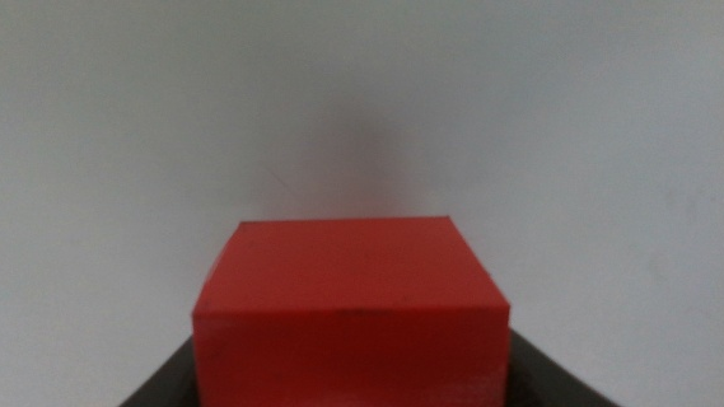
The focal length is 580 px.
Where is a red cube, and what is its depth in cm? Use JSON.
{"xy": [350, 333], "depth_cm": 9.2}
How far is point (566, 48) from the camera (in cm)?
14.5
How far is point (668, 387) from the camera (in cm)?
16.7
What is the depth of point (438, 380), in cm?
9.4
